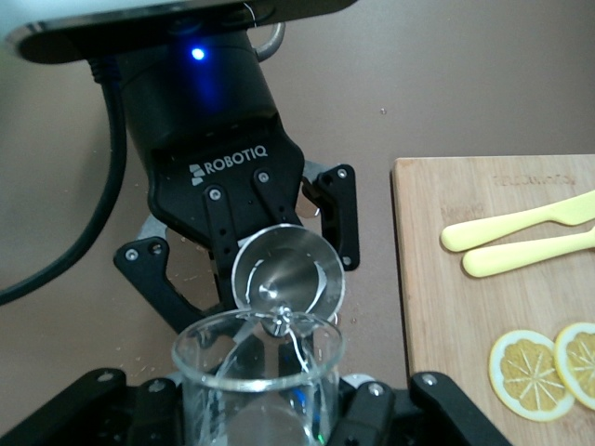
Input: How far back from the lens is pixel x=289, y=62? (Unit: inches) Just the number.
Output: 16.0
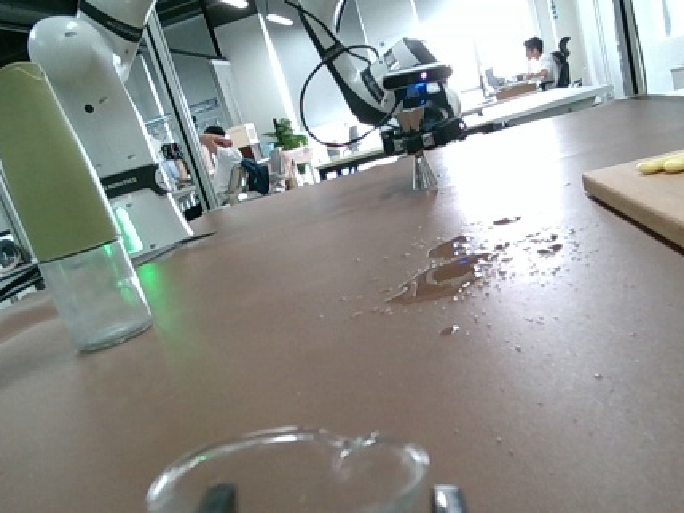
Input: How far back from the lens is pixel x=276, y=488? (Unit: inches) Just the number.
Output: 8.1
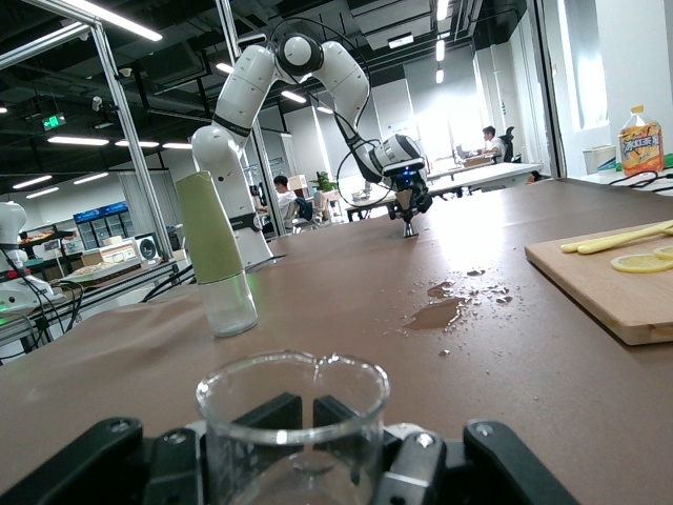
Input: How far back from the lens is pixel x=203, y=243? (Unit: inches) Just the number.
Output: 22.4
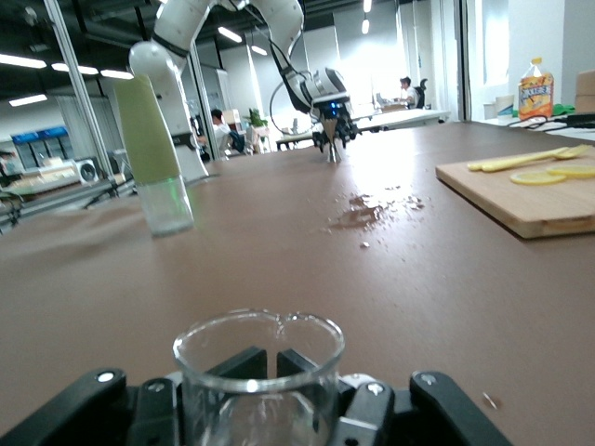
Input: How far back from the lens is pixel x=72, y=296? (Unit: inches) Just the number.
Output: 14.9
